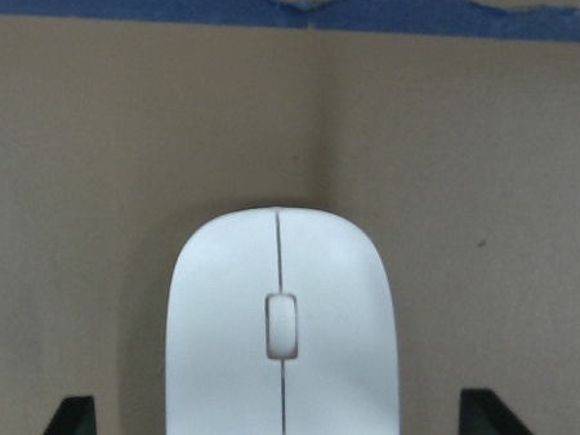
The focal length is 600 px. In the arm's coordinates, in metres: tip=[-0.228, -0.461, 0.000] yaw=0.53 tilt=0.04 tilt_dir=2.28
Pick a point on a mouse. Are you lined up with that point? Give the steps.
Mouse: at (282, 371)
Spot straight below the gripper: (274, 407)
Offset right in the image: about 0.002 m
Offset up in the image: about 0.016 m
Image right, in the arm's axes = (cos(yaw), sin(yaw)) = (cos(0.53), sin(0.53)) = (0.863, 0.506)
Image up, in the arm's axes = (-sin(yaw), cos(yaw)) = (-0.506, 0.863)
Move = offset right * image right + offset up * image up = 0.002 * (0.863, 0.506) + 0.016 * (-0.506, 0.863) = (-0.006, 0.015) m
Goal = tip + move = (-0.228, -0.461) + (-0.006, 0.015) = (-0.234, -0.446) m
Distance to move = sqrt((-0.006)^2 + 0.015^2) = 0.016 m
Lined up (within 0.02 m)? 0.016 < 0.02, so yes
